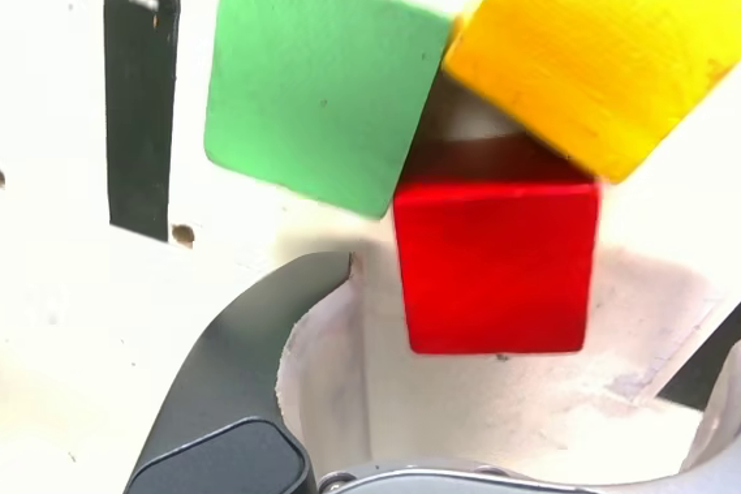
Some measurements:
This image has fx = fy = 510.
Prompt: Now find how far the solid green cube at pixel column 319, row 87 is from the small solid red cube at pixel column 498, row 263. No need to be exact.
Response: The small solid red cube at pixel column 498, row 263 and the solid green cube at pixel column 319, row 87 sit about 50 mm from each other.

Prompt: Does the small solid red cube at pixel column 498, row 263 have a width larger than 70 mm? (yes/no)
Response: no

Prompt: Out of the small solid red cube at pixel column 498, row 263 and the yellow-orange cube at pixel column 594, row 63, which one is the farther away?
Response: Of the small solid red cube at pixel column 498, row 263 and the yellow-orange cube at pixel column 594, row 63, the one farther from the camera is the small solid red cube.

